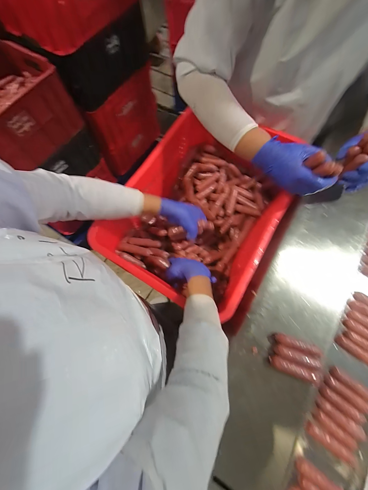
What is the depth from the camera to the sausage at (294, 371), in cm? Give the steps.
Edge pixels: (269, 360), (319, 379)
Real size across the view ≈ 10.1 cm
Size in the image = √((319 − 269)² + (379 − 360)²) = 53 px
Focal length ≈ 200 px
Depth = focal length × real size / size in the image = 200 × 10.1 / 53 = 38.1 cm
